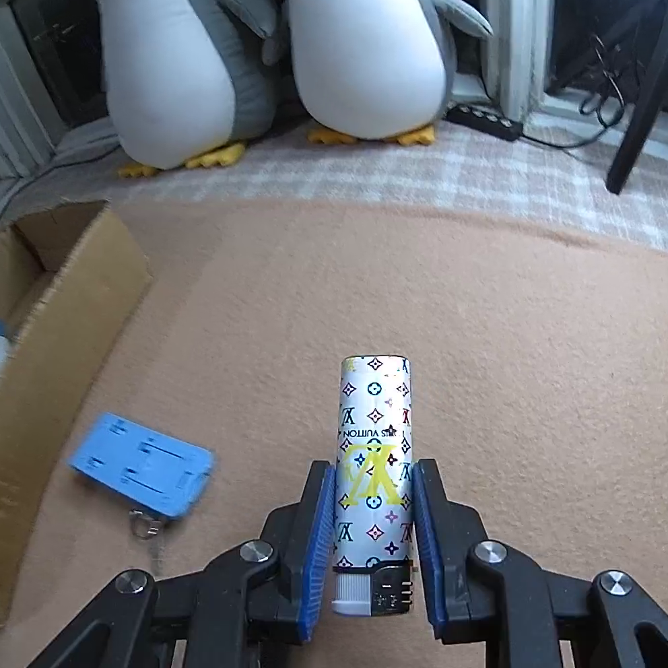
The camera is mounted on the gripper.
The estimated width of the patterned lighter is 0.8 inches.
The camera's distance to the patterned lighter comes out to 4.3 inches.
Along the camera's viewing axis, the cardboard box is 6.6 inches out.
